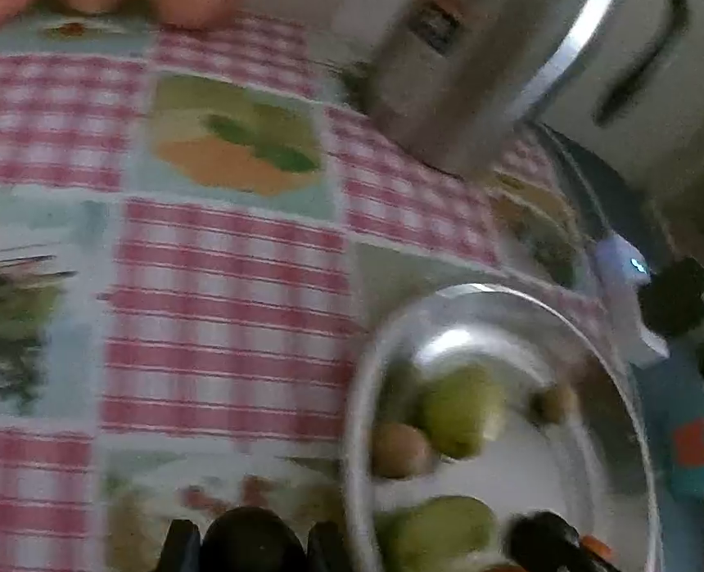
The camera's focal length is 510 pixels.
- depth reading for the spot at pixel (665, 445): 0.363 m.
- Distance (the spot at pixel (552, 391), the spot at pixel (423, 49)): 0.233 m.
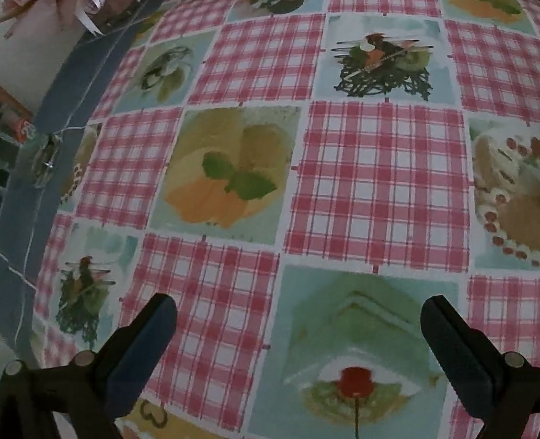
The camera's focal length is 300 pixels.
- depth reading for the spot at pixel (516, 76): 0.168 m.
- Distance (the spot at pixel (176, 433), the spot at pixel (255, 301)): 0.126 m.
